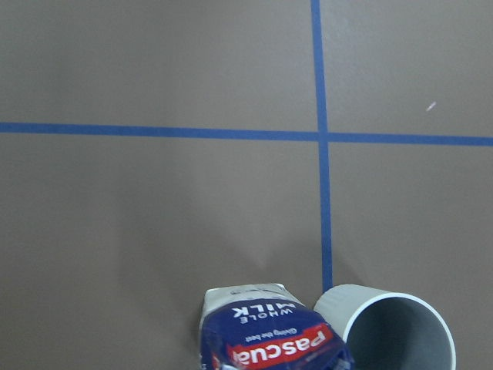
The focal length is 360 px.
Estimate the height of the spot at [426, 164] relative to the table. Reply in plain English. The spot at [426, 164] is 0.0 inches above the table.
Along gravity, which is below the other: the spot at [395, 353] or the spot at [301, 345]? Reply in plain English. The one that's lower is the spot at [395, 353].
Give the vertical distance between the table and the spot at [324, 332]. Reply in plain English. Relative to the table, the height of the spot at [324, 332] is 5.9 inches.
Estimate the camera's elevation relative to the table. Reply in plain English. The lens's height over the table is 13.7 inches.
